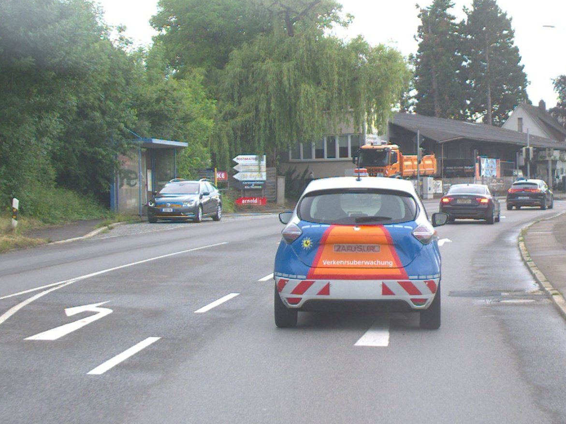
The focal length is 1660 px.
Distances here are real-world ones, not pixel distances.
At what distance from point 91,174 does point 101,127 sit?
1.70 m

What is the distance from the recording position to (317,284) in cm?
1584

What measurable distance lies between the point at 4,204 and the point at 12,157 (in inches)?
205

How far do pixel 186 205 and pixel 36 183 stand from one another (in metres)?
6.40

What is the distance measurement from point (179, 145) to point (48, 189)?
1618cm

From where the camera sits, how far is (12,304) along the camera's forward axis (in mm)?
19611

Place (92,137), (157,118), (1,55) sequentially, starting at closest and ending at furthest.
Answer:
(1,55)
(92,137)
(157,118)

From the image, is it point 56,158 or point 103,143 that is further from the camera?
point 103,143

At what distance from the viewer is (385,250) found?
15838 millimetres

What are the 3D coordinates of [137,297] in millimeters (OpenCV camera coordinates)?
(-1823, 1063, 20721)

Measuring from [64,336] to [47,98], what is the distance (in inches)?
1404

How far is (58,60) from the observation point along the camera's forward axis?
157 ft

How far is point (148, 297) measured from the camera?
2075 centimetres

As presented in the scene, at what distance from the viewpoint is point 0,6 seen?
4603 cm

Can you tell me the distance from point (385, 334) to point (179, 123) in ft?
161

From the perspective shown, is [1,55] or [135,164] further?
[135,164]

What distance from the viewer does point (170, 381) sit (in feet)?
40.7

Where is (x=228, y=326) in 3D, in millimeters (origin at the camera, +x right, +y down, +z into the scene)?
(-562, 1165, 17039)

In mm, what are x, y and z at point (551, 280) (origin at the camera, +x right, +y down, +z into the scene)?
(3856, 983, 23722)

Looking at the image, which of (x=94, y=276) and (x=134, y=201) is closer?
(x=94, y=276)

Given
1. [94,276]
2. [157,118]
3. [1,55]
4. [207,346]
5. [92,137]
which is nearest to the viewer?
[207,346]

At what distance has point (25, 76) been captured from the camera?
50.0 metres

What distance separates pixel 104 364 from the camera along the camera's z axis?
13.5 meters
